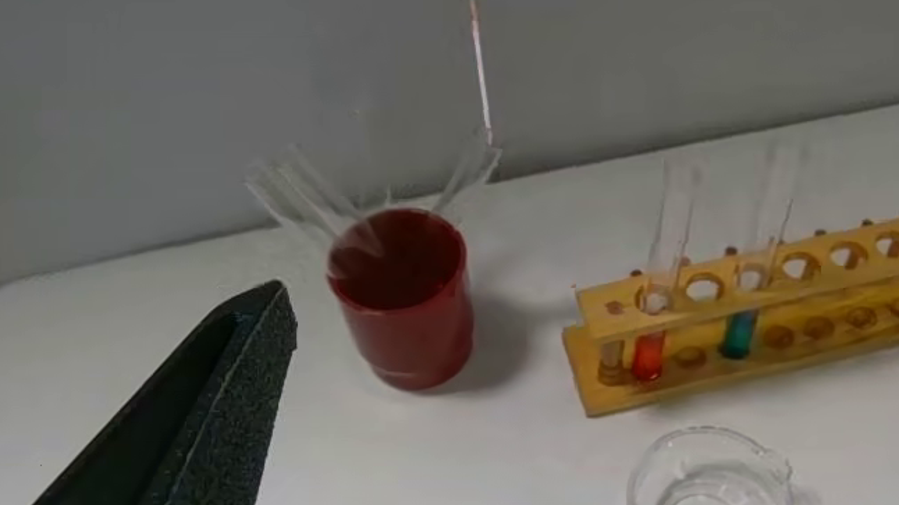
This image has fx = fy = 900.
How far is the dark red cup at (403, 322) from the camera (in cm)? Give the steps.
Real size ≈ 11.4 cm
Edge pixels: (390, 209), (412, 390)
Size in pixels = sqrt((412 - 390)^2 + (390 - 209)^2) = 182 px
Depth = focal length * real size / size in pixels = 900 * 11.4 / 182 = 56.4 cm
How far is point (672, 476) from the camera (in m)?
0.534
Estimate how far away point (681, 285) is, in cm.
50.7
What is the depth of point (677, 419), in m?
0.558
